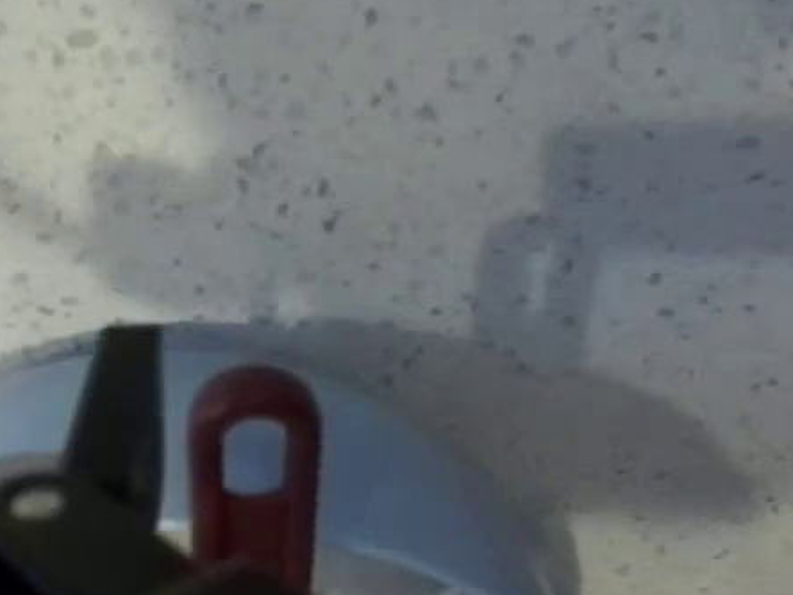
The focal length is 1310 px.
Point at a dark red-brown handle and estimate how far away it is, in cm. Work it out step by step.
Pixel: (254, 527)
Edges: (190, 472), (319, 480)
Size in pixels = sqrt((319 - 190)^2 + (480 - 472)^2) = 129 px
Real size ≈ 1.9 cm
Depth = focal length * real size / size in pixels = 1310 * 1.9 / 129 = 19.3 cm
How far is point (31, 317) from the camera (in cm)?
26.1
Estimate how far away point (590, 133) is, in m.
0.24
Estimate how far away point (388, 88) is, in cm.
23.6
